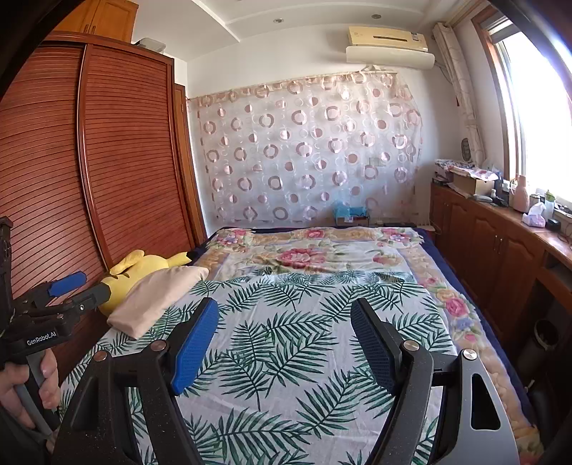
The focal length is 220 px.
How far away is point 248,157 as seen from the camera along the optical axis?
2077 millimetres

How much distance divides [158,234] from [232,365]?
1060 millimetres

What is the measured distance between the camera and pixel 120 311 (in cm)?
38.8

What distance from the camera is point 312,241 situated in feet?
4.57

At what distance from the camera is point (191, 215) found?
4.667ft

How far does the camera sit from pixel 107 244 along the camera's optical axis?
30.06 inches

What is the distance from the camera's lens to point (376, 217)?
202.4 centimetres

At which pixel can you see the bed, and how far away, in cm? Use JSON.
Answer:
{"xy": [286, 358], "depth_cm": 30.7}

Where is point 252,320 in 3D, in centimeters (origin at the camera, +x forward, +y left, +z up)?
(39.5, 5.8, -14.1)

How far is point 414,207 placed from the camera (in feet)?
6.22

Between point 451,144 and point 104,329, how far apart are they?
2.96 meters

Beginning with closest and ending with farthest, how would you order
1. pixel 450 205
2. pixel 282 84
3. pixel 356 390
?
pixel 356 390, pixel 450 205, pixel 282 84

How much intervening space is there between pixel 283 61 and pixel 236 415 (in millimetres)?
2469

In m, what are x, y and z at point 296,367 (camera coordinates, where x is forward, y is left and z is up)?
(0.289, -0.019, -0.179)

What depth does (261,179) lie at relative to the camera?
2.15 m

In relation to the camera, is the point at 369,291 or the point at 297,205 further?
the point at 297,205

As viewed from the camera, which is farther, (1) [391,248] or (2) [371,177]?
(2) [371,177]

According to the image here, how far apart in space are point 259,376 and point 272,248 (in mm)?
1103
